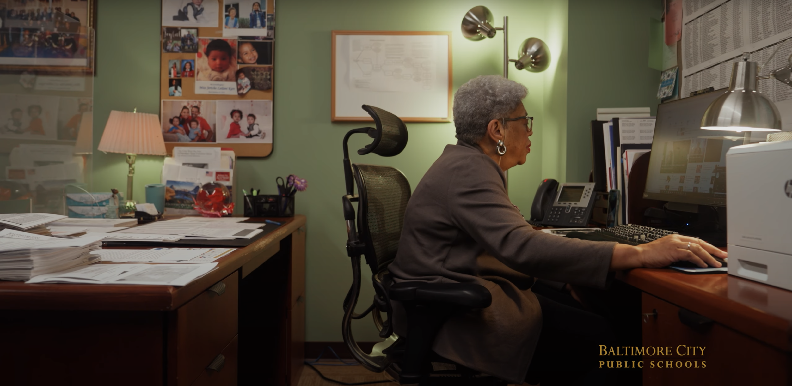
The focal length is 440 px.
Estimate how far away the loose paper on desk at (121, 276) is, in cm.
81.7
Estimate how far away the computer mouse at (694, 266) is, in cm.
97.7
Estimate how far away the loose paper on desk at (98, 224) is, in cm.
165.7
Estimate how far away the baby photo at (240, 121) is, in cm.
245.3
